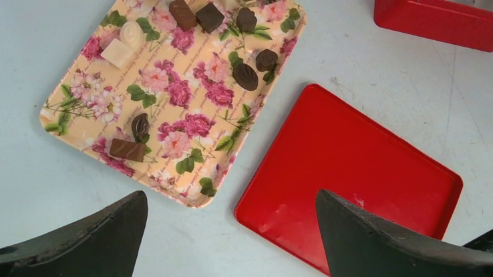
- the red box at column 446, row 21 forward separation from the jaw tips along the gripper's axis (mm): 296
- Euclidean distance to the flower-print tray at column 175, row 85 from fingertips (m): 0.237
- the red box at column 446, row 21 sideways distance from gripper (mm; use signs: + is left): -281
